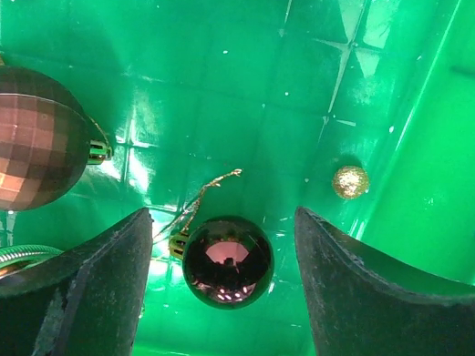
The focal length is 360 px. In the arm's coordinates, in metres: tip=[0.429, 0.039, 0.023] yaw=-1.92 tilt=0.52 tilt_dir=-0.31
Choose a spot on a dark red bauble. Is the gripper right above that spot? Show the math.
Dark red bauble: pixel (9, 131)
Spot straight below the gripper: (220, 218)
Error right in the image ≈ -0.059 m
Error up in the image ≈ 0.046 m
Image right, in the arm's axes = (cos(yaw), sin(yaw)) = (cos(-1.92), sin(-1.92)) = (-0.342, -0.940)
Image up, in the arm's axes = (-sin(yaw), cos(yaw)) = (0.940, -0.342)
Move = error right × image right + error up × image up = -0.059 × (-0.342, -0.940) + 0.046 × (0.940, -0.342) = (0.063, 0.040) m
Target = tip + move = (0.429, 0.039) + (0.063, 0.040) = (0.492, 0.079) m
Length of the move = √(0.063² + 0.040²) = 0.075 m
Lined up (within 0.02 m)? 0.075 ≥ 0.02, so no
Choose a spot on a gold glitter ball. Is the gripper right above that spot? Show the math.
Gold glitter ball: pixel (350, 179)
Spot straight below the gripper: (220, 218)
Error right in the image ≈ 0.053 m
Error up in the image ≈ 0.016 m
Image right, in the arm's axes = (cos(yaw), sin(yaw)) = (cos(-1.92), sin(-1.92)) = (-0.342, -0.940)
Image up, in the arm's axes = (-sin(yaw), cos(yaw)) = (0.940, -0.342)
Move = error right × image right + error up × image up = 0.053 × (-0.342, -0.940) + 0.016 × (0.940, -0.342) = (-0.003, -0.055) m
Target = tip + move = (0.429, 0.039) + (-0.003, -0.055) = (0.426, -0.016) m
Length of the move = √((-0.003)² + (-0.055)²) = 0.055 m
Lined up (within 0.02 m)? 0.055 ≥ 0.02, so no
